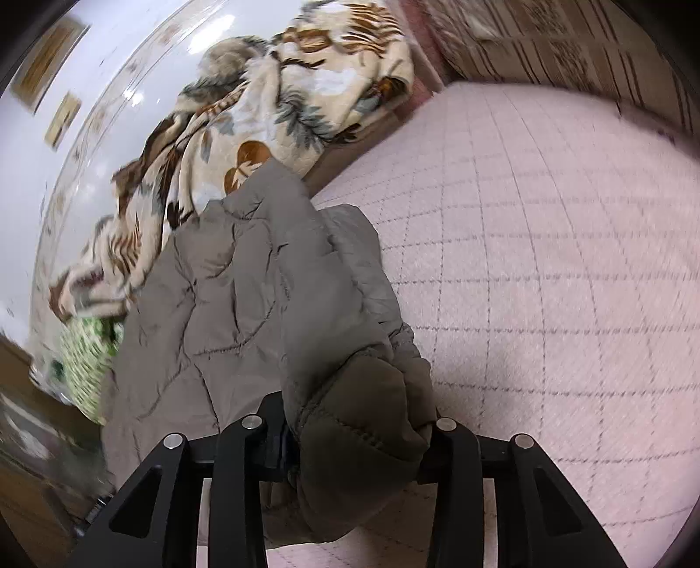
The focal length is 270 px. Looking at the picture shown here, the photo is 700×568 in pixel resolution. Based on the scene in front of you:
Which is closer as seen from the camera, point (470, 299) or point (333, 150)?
point (470, 299)

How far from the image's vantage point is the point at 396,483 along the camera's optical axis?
6.7 cm

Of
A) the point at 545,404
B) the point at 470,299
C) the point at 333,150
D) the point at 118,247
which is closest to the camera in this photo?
the point at 545,404

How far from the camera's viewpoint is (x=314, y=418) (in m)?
0.07

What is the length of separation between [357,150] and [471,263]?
1.034ft

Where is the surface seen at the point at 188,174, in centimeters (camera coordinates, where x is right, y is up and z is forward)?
(-26.9, 21.6, 36.6)

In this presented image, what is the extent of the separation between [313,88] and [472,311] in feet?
1.27

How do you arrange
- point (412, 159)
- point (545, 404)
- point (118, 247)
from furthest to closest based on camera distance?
1. point (118, 247)
2. point (412, 159)
3. point (545, 404)

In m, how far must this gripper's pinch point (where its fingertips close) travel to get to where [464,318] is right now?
0.08

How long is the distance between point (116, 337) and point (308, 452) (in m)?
0.61

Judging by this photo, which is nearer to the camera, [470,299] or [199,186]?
[470,299]

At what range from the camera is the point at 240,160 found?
349 millimetres

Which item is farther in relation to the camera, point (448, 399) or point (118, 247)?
point (118, 247)

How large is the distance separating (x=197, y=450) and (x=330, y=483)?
0.140ft

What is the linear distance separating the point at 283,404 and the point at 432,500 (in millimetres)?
104

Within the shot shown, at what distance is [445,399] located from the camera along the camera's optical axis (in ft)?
0.46

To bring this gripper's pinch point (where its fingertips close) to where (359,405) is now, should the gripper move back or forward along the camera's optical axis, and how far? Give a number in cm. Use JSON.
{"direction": "back", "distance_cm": 5.9}

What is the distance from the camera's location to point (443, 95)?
1.137 feet

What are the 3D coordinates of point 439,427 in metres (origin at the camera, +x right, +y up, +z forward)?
(0.029, -0.040, 0.074)

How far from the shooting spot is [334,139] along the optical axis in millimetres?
340

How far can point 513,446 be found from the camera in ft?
0.20

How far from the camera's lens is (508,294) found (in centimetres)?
14.3

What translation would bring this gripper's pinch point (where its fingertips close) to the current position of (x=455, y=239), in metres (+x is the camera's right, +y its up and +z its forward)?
(0.082, 0.083, 0.058)

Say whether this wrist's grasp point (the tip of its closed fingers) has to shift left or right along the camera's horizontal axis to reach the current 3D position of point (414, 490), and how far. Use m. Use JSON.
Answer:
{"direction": "right", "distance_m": 0.038}

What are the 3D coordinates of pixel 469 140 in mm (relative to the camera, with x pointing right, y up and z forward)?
(137, 178, 235)

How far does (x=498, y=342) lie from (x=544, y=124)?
0.25 m

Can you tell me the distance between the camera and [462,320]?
0.16m
